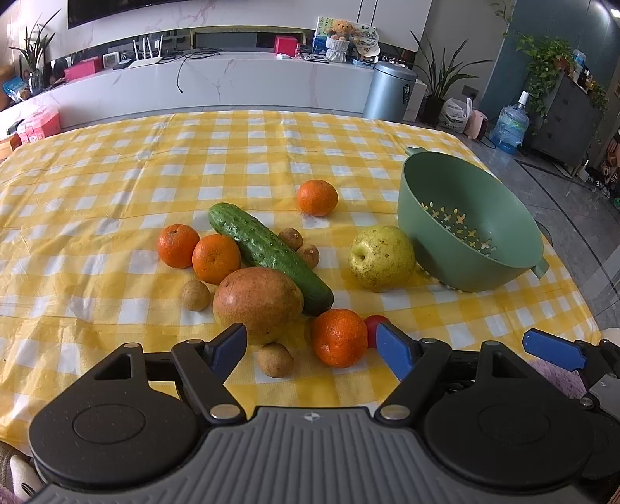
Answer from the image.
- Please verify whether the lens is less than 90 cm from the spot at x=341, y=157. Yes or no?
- Yes
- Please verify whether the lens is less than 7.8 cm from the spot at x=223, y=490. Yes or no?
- Yes
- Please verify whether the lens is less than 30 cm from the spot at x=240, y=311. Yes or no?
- Yes
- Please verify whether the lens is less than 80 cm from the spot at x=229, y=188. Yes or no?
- Yes
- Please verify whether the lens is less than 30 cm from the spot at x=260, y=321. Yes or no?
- Yes
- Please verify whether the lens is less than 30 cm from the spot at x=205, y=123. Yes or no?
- No
